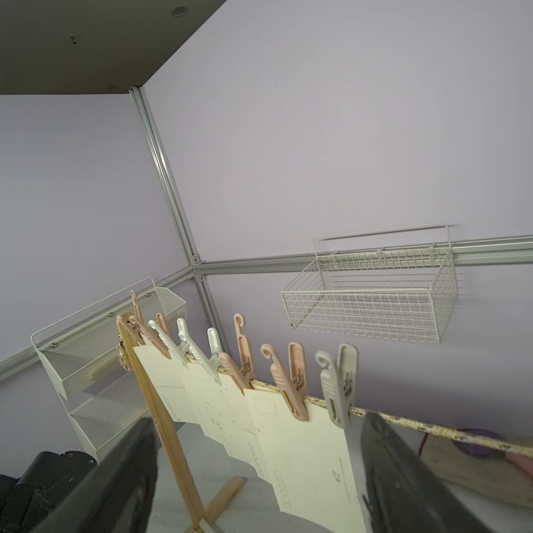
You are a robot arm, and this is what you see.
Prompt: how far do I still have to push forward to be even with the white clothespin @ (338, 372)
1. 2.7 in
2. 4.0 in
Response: 1

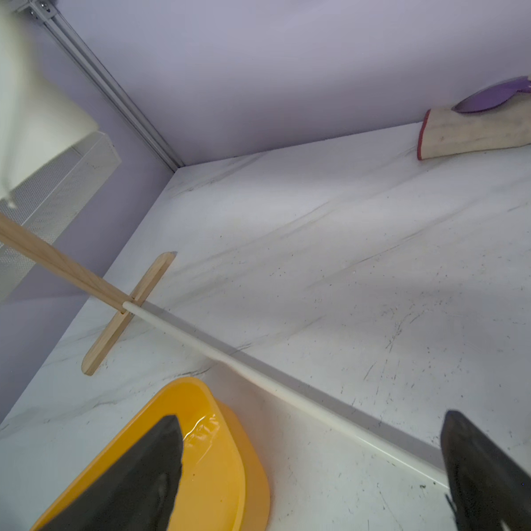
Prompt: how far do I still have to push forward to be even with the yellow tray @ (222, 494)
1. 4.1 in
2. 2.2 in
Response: 1

